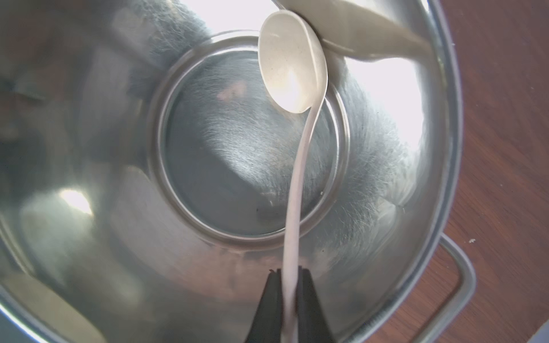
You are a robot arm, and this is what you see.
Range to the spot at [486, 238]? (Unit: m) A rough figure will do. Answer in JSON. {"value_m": 0.30}
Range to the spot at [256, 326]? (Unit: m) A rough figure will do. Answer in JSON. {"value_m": 0.06}
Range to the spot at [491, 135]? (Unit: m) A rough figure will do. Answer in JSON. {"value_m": 0.28}
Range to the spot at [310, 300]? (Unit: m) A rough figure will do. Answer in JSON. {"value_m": 0.07}
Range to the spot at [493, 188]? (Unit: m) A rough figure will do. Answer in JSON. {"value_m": 0.29}
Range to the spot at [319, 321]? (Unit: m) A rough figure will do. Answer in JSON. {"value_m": 0.06}
